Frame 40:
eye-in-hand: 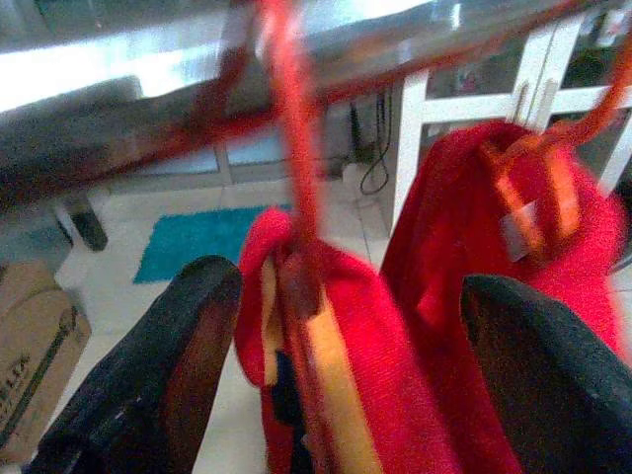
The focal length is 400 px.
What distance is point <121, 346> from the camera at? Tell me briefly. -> From the lens, point <121, 346> is about 6.8 centimeters away.
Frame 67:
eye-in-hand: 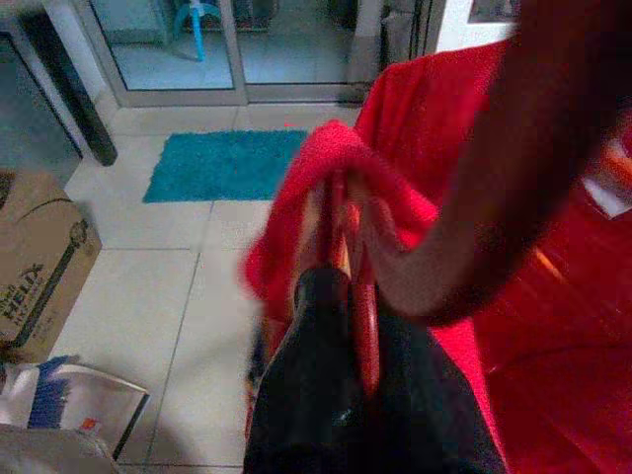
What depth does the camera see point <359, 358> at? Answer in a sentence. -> Relative to the camera, point <359, 358> sits at a depth of 6.6 centimeters.
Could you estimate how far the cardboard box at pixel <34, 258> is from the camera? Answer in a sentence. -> From where the picture was taken, the cardboard box at pixel <34, 258> is about 82.2 centimeters away.
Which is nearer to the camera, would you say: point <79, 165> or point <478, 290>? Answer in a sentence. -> Comparing point <79, 165> with point <478, 290>, the nearer to the camera is point <478, 290>.
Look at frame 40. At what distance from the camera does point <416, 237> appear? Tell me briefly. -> Point <416, 237> is at a depth of 24.5 centimeters.
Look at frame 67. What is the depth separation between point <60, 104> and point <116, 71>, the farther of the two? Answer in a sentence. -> The distance from the camera to point <116, 71> exceeds that to point <60, 104> by 18.5 centimeters.
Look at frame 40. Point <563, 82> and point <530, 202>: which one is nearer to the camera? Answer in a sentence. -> Of point <563, 82> and point <530, 202>, the lower depth value goes to point <530, 202>.
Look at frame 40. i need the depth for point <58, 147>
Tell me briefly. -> Point <58, 147> lies at roughly 6.6 centimeters from the camera.
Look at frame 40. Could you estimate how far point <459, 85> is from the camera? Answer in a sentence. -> From where the picture was taken, point <459, 85> is about 95.3 centimeters away.
